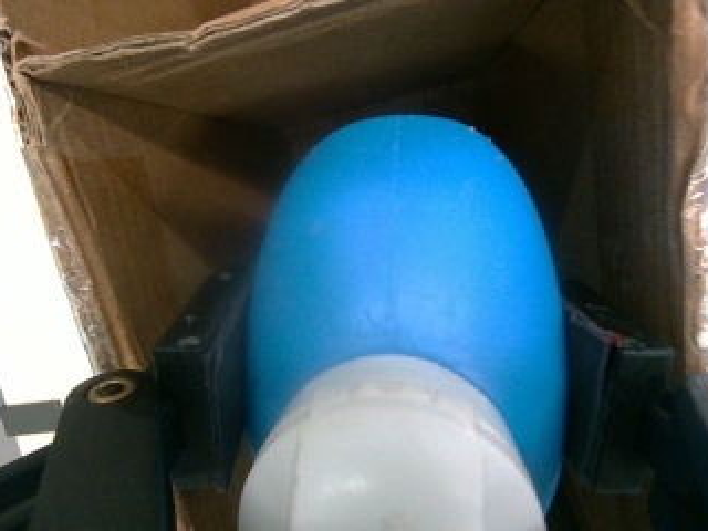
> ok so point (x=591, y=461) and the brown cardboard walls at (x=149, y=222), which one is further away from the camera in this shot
the brown cardboard walls at (x=149, y=222)
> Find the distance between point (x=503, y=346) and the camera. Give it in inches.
approx. 2.9 inches
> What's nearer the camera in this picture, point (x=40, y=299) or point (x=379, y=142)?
point (x=379, y=142)
